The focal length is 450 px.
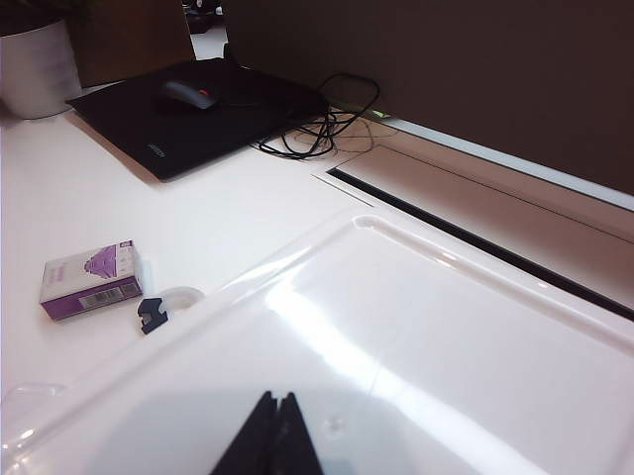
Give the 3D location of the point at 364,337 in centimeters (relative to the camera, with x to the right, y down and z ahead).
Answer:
(2.8, 7.0, 30.8)

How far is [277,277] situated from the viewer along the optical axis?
1.199ft

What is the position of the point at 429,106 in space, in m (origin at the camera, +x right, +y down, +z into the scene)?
(0.124, -0.152, 0.527)

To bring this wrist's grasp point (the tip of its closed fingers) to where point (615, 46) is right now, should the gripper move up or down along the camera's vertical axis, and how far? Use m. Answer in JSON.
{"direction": "up", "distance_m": 0.186}

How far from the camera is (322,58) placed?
0.626 metres

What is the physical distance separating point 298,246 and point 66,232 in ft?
0.843

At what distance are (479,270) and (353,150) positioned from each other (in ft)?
0.839

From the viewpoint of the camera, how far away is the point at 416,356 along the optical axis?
294mm

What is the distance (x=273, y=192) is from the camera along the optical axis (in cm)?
50.5

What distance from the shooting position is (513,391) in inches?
10.71

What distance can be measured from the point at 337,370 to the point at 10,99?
0.749 metres

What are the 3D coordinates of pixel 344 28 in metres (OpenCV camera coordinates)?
(0.027, -0.261, 0.567)

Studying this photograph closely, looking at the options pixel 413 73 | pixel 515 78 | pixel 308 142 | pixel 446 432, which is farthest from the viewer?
pixel 308 142

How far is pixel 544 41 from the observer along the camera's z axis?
1.287ft

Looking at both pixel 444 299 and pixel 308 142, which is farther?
pixel 308 142

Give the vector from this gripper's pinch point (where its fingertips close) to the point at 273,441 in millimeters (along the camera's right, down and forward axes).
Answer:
(-1, 4, -6)

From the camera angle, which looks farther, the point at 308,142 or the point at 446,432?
the point at 308,142

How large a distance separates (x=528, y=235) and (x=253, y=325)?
0.849ft

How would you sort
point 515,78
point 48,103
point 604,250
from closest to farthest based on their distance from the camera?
point 604,250 → point 515,78 → point 48,103

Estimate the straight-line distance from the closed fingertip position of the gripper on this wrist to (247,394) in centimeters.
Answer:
19.1

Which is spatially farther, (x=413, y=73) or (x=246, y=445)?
(x=413, y=73)

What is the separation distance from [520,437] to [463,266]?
147 millimetres

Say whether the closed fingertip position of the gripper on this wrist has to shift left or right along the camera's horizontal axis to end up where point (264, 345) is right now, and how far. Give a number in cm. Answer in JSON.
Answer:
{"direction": "left", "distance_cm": 3.1}

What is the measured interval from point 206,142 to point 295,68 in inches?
8.06

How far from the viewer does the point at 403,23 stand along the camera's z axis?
19.51 inches

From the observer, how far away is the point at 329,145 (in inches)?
22.77

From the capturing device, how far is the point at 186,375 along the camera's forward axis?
28.7cm
